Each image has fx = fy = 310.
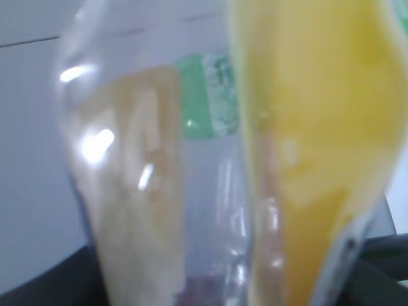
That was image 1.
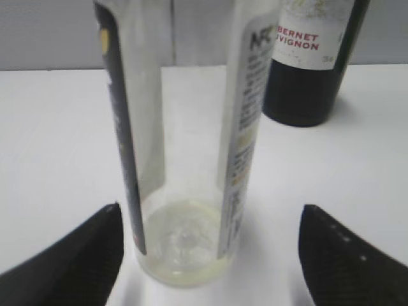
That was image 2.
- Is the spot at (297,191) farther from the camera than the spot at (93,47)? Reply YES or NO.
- NO
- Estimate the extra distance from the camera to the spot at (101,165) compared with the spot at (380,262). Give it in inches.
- Looks like 5.2 in.
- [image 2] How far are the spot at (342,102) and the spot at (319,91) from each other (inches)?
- Roughly 2.9 in.
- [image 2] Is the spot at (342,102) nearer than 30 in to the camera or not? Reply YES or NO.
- YES
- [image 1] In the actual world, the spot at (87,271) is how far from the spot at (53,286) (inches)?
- I'd say 0.3 in.
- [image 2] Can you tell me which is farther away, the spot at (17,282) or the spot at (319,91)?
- I think the spot at (319,91).
